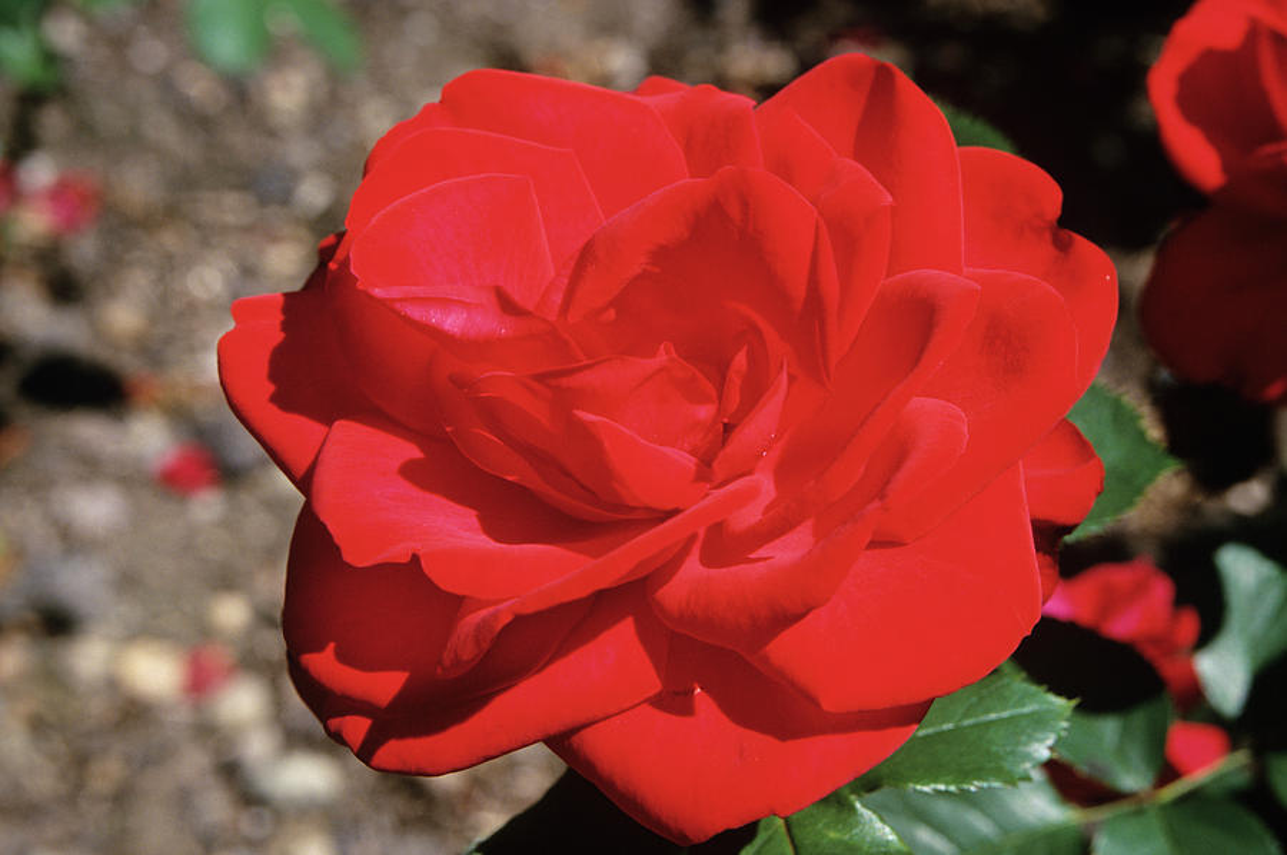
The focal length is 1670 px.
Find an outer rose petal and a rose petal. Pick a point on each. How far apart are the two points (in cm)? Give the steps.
Outer rose petal: pixel (466, 709), depth ≈ 18.2 cm
Rose petal: pixel (727, 748), depth ≈ 18.1 cm
Gap in the image plane ≈ 2.9 cm
Depth gap = 18.2 - 18.1 = 0.1 cm
Distance = sqrt(gap in the image plane^2 + depth gap^2) = sqrt(2.9^2 + 0.1^2) = 2.9 cm
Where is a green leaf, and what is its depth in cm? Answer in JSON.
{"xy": [977, 739], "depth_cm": 21.9}
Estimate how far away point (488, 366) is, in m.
0.184
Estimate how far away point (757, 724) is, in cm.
18.3
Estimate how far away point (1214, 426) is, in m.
0.288
